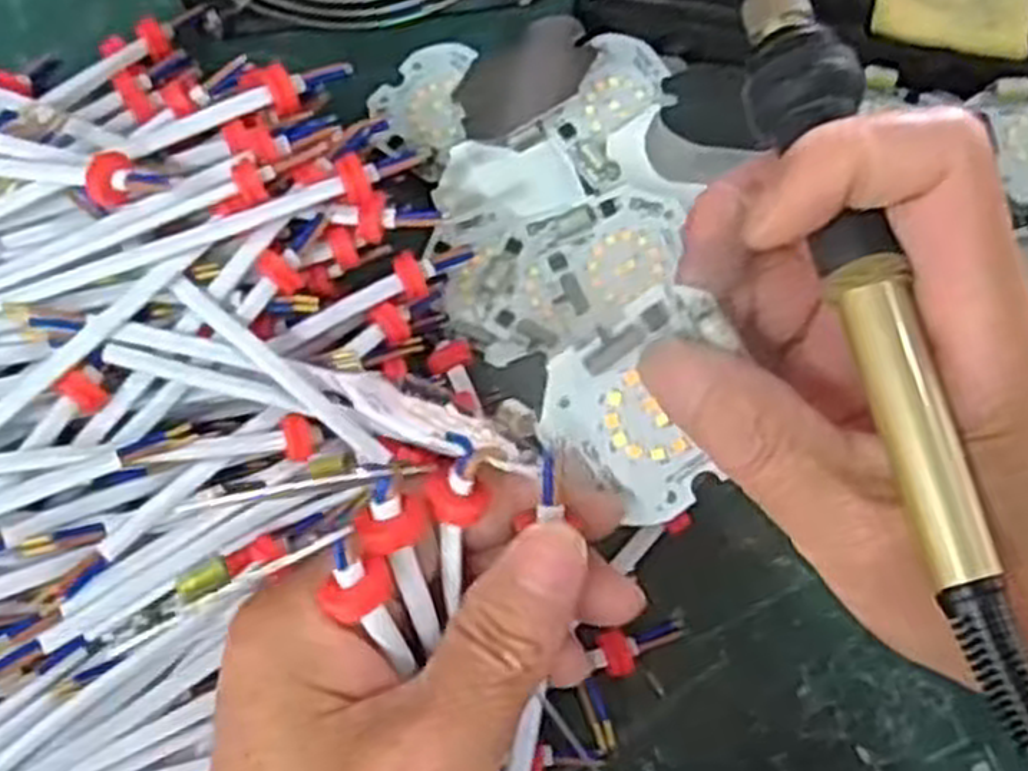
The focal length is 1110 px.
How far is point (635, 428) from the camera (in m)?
0.236
